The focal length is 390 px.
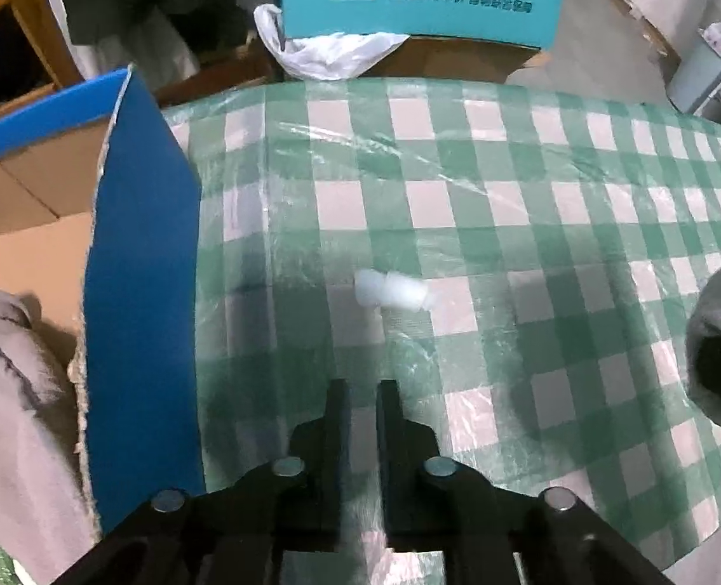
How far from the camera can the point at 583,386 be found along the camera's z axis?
226 mm

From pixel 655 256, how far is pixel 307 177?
0.291m

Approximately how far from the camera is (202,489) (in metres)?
0.177

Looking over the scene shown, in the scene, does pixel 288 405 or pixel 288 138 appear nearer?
pixel 288 405

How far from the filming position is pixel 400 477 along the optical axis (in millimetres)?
78

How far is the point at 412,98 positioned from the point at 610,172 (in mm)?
182

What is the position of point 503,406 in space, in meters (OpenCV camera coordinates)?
(0.086, 0.069, 0.217)

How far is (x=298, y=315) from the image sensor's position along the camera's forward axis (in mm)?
210

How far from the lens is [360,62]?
14.80 inches

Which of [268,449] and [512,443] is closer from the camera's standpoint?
[268,449]

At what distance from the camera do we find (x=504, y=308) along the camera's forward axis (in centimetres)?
23.7

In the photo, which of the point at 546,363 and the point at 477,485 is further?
the point at 546,363

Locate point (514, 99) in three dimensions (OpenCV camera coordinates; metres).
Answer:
(0.126, -0.157, 0.271)

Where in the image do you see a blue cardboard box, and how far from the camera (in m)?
(139, 268), 0.142 m

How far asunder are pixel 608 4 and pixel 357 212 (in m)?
1.792

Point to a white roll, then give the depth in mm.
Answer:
(391, 292), 227 mm

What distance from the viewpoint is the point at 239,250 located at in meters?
0.218

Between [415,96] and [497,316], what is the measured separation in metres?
0.170

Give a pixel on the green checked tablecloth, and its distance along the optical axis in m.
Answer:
(520,192), 0.262 m

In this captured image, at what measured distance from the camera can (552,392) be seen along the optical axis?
0.222 metres
